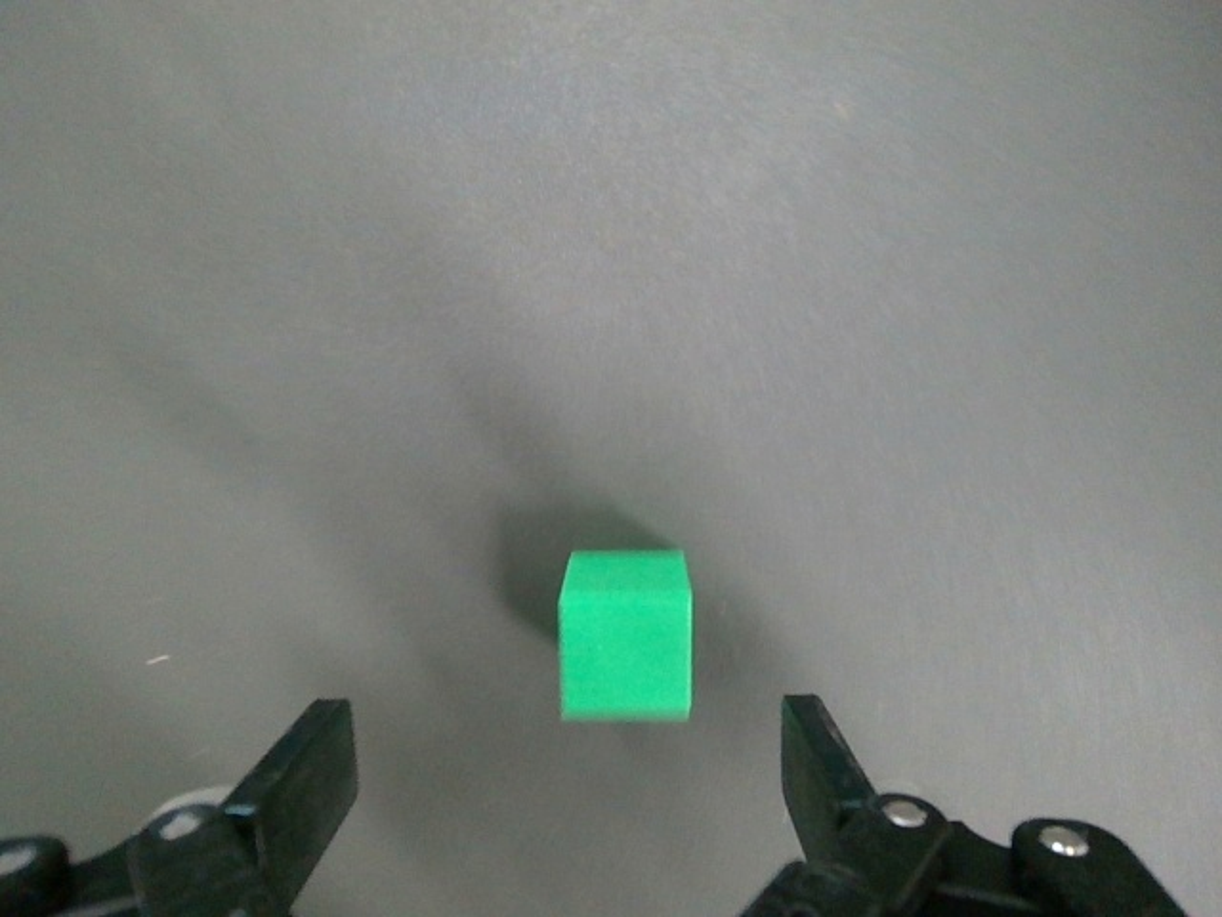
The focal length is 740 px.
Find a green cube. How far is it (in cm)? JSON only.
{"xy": [625, 600], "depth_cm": 18.6}
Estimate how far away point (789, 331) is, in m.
0.210
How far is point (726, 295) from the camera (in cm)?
20.8
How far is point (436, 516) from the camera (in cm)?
22.1
